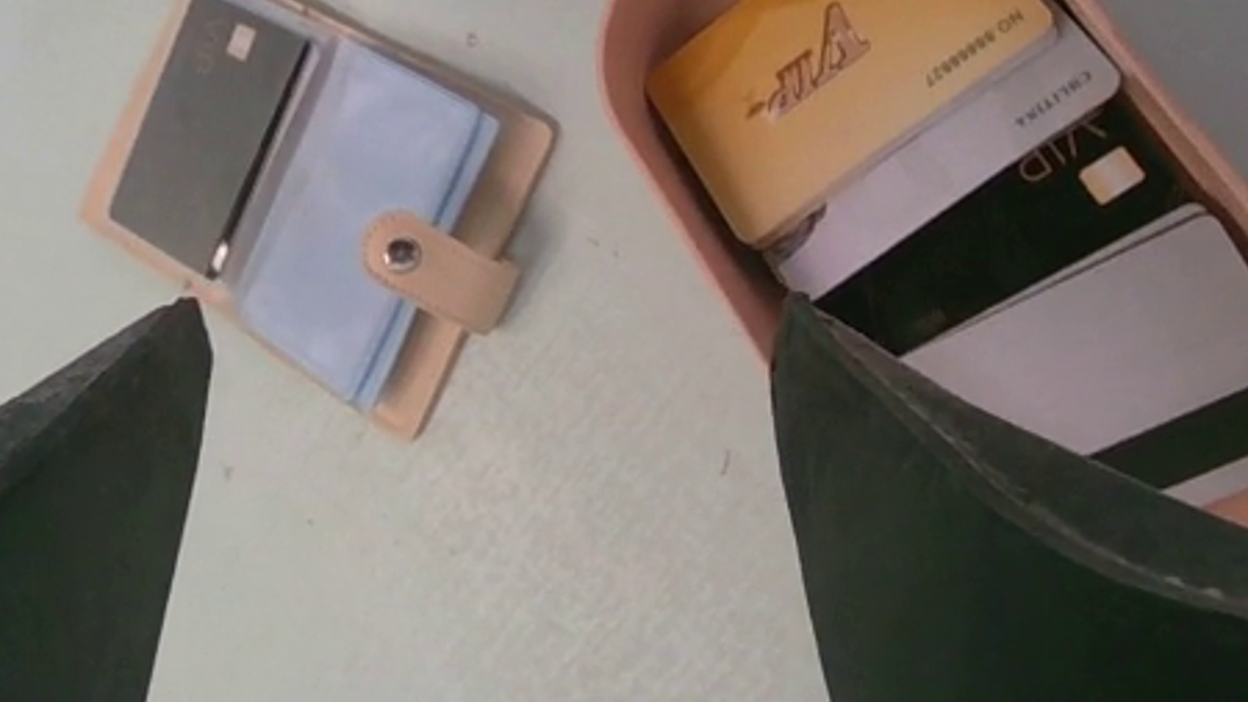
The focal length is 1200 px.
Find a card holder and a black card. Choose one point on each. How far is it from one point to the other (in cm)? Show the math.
Card holder: at (361, 276), depth ≈ 35.9 cm
Black card: at (223, 90), depth ≈ 39.8 cm
Gap in the image plane ≈ 7.8 cm
Depth gap = 39.8 - 35.9 = 3.9 cm
Total distance = √(gap in the image plane² + depth gap²) = √(7.8² + 3.9²) = 8.7 cm
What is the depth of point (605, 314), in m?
0.332
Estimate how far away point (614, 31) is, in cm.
29.5
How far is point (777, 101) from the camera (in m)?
0.290
